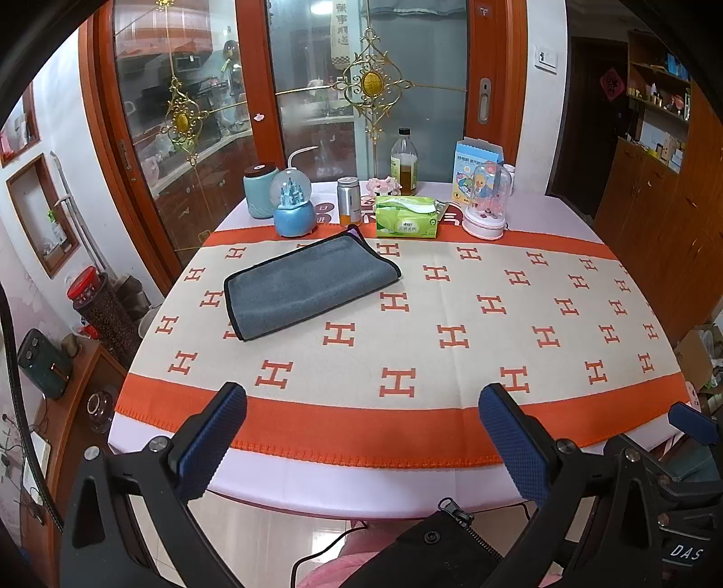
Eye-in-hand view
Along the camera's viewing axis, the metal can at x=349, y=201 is 23.7 inches out.
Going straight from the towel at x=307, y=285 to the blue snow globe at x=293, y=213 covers 7.9 inches.
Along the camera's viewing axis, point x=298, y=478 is 11.0 inches out.
